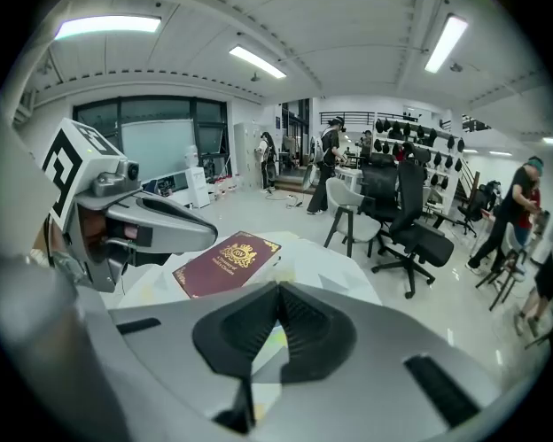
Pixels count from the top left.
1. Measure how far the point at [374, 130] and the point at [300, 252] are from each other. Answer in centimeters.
About 302 cm, straight-line.
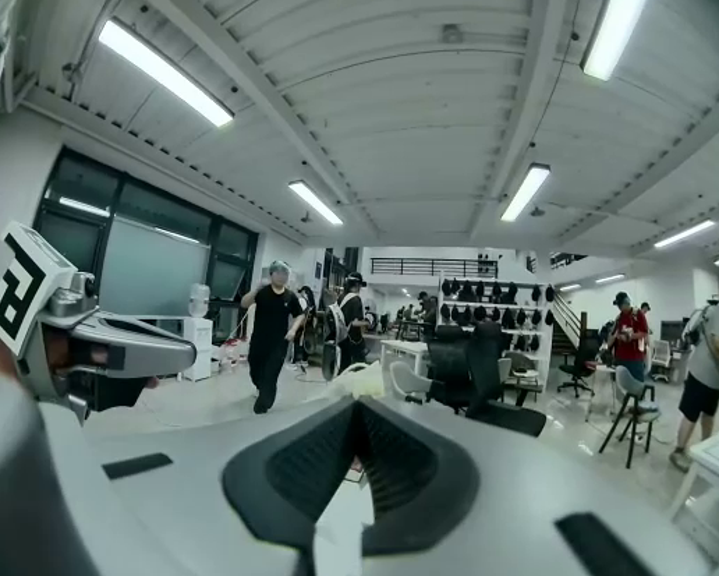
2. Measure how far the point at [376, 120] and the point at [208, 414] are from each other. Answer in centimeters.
About 324 cm, straight-line.
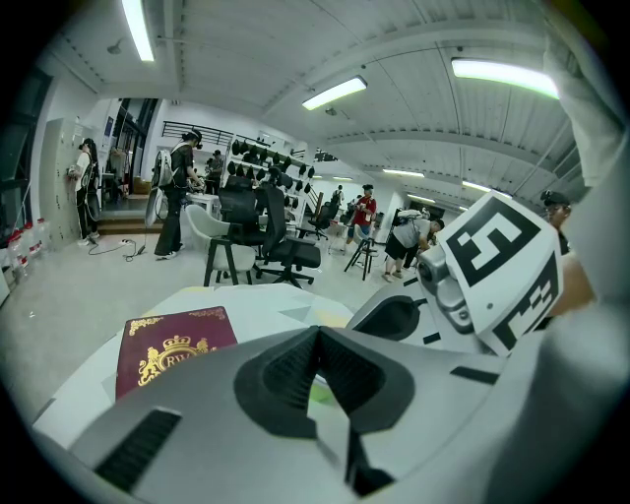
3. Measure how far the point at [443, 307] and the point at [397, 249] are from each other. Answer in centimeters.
About 273 cm, straight-line.
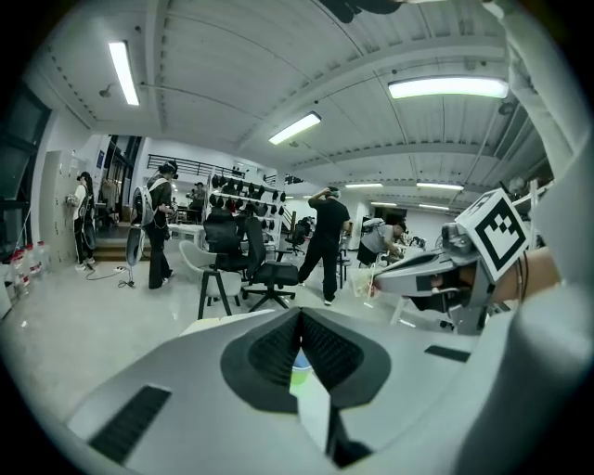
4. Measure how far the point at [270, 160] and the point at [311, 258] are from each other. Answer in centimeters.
About 330 cm, straight-line.
